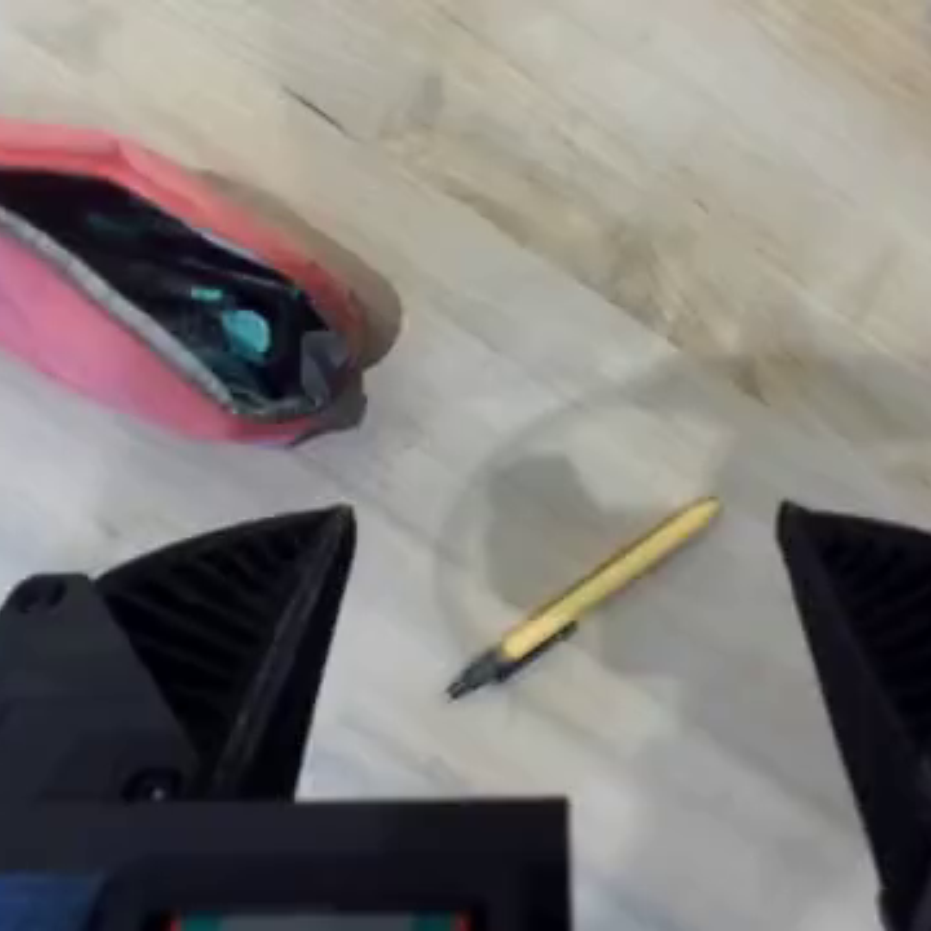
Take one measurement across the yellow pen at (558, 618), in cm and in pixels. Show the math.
True span ~ 15.0 cm
Endpoints: (451, 697), (718, 501)
Span in the image = sqrt((718 - 451)**2 + (697 - 501)**2) = 331 px
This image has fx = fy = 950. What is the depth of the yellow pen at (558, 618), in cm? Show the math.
Depth = focal length * true span / span in the image = 950 * 15.0 / 331 = 43.1 cm
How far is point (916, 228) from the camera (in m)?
0.407
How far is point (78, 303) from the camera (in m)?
0.351
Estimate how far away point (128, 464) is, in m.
0.437
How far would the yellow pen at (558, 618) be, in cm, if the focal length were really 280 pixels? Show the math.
Depth = focal length * true span / span in the image = 280 * 15.0 / 331 = 12.7 cm
